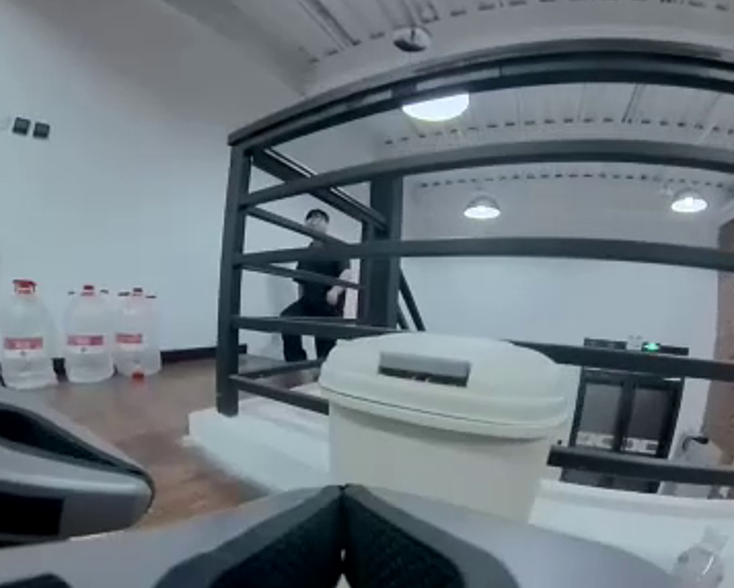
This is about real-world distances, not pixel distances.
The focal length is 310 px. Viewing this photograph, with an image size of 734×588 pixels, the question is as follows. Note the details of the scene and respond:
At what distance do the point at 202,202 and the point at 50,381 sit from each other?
5.444ft

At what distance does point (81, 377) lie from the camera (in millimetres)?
1314

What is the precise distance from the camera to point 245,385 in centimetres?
81.3

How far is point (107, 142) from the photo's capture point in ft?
5.191

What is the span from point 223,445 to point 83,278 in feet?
5.197

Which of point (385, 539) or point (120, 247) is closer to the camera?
point (385, 539)

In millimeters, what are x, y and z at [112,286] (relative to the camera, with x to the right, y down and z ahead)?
(-1611, -94, 1618)

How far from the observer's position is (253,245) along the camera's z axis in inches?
107.07

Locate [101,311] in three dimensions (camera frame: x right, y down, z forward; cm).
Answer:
(-157.9, 5.7, 148.4)

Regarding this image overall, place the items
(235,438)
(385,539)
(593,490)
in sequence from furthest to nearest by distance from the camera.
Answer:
1. (235,438)
2. (593,490)
3. (385,539)

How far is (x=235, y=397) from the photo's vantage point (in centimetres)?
86.3

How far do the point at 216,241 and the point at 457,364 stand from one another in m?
2.547

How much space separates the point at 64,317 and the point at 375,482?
2074 millimetres

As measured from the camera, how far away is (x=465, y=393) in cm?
19.9

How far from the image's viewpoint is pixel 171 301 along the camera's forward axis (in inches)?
78.48

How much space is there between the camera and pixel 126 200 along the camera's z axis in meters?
1.717

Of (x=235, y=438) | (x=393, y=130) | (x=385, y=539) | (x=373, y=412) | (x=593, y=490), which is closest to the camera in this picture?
(x=385, y=539)

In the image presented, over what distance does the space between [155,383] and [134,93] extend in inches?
80.15

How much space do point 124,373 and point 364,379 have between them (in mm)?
2057

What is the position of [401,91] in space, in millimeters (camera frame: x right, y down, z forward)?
(84, -457, 654)

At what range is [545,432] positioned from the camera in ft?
0.617

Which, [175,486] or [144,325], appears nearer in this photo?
[175,486]

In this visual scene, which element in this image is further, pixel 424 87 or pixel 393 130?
pixel 393 130
